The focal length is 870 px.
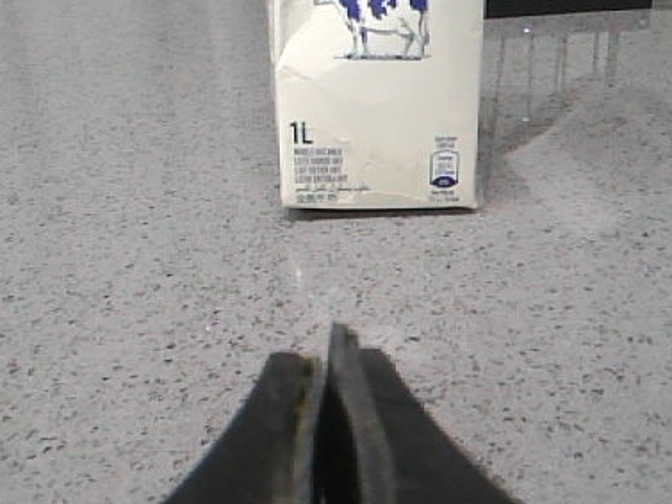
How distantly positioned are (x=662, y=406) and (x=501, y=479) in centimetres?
5.1

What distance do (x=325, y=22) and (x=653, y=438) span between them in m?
0.166

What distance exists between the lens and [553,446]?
0.220m

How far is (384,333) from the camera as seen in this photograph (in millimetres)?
265

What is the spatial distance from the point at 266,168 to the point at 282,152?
0.062 meters

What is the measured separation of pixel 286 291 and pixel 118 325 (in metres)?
0.054

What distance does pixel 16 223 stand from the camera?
1.129ft

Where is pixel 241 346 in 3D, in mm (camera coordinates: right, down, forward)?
(-28, 28, 263)

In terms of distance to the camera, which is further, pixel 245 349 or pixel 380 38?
pixel 380 38

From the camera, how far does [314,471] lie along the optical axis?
9.7 cm

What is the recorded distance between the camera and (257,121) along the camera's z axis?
43.0cm

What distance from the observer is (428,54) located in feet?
0.977

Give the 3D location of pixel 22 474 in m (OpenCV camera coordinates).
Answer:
(-0.078, 0.055, 0.221)

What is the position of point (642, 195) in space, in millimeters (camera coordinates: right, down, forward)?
(118, -22, 338)

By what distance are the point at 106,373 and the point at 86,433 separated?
0.085 ft

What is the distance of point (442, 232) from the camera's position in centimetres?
32.0

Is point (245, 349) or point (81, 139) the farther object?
point (81, 139)

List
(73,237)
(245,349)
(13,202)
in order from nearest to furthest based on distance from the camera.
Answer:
(245,349) → (73,237) → (13,202)

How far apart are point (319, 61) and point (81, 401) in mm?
138

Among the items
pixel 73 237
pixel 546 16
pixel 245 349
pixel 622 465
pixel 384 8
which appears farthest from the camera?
pixel 546 16

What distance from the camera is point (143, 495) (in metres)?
0.212

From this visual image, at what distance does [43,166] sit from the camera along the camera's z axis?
394mm

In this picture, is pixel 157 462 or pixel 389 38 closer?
pixel 157 462
